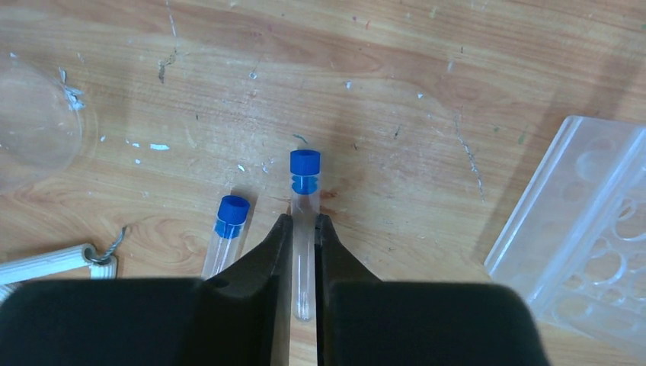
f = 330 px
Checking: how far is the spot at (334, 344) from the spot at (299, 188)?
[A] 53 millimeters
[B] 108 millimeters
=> [B] 108 millimeters
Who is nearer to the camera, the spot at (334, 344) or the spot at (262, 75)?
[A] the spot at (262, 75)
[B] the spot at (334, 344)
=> [B] the spot at (334, 344)
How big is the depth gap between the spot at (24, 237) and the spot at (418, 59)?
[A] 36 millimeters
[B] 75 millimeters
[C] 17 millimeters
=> [A] 36 millimeters
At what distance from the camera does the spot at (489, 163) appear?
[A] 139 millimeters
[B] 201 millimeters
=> [A] 139 millimeters
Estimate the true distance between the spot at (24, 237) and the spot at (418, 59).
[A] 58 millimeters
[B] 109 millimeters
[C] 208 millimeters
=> [C] 208 millimeters
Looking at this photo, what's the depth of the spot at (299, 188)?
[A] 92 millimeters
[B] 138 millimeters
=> [B] 138 millimeters
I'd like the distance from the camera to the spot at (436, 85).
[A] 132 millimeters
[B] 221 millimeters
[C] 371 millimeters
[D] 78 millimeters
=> [A] 132 millimeters
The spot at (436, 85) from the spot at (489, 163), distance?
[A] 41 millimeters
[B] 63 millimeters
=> [A] 41 millimeters
